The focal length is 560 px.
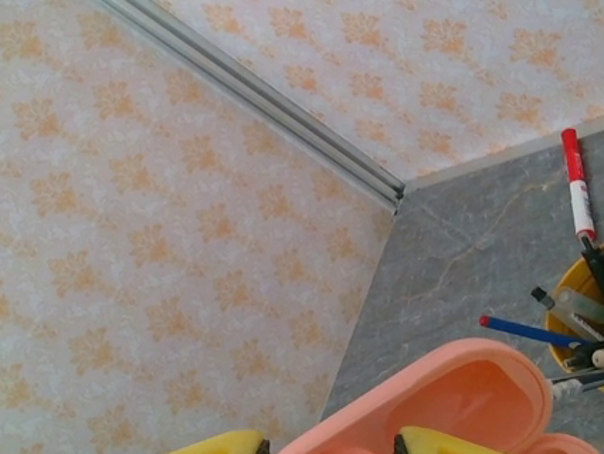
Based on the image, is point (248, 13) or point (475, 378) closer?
point (475, 378)

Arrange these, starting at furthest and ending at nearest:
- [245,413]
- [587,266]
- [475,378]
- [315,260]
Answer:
[315,260] > [245,413] > [587,266] > [475,378]

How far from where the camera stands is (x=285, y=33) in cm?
68.4

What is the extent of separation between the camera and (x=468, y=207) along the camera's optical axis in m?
0.670

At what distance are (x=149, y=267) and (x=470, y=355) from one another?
65.3cm

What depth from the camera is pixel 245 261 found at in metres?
0.770

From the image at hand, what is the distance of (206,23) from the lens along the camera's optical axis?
73.2 cm

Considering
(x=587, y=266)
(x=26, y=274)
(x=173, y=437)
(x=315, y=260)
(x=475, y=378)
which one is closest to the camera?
(x=475, y=378)

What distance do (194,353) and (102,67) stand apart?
1.254ft

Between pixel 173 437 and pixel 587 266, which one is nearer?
pixel 587 266

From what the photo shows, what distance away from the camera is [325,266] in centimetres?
82.9

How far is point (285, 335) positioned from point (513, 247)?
0.351 m

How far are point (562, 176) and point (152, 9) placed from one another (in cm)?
54.3

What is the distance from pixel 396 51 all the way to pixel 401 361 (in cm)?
35.2

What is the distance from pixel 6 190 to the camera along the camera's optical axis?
25.41 inches

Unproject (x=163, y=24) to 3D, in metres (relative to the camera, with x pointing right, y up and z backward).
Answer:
(-0.180, 0.263, -0.740)

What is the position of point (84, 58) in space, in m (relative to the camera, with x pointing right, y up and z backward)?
(-0.270, 0.209, -0.710)

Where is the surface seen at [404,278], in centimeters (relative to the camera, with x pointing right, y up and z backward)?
(13.3, -6.7, -70.7)

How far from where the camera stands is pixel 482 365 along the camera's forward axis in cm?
9.5

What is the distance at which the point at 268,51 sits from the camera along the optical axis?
2.403ft

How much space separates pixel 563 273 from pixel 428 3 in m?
0.295

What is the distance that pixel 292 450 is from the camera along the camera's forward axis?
0.341 feet

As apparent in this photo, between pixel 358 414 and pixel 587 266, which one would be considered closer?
pixel 358 414
